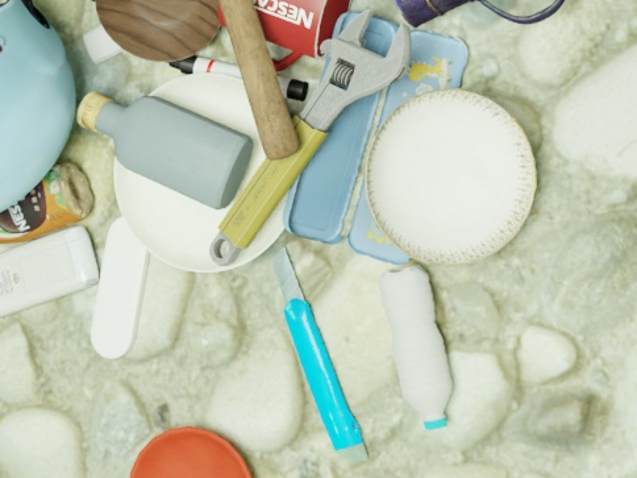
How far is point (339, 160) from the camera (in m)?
1.051
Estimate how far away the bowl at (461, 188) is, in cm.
102.2
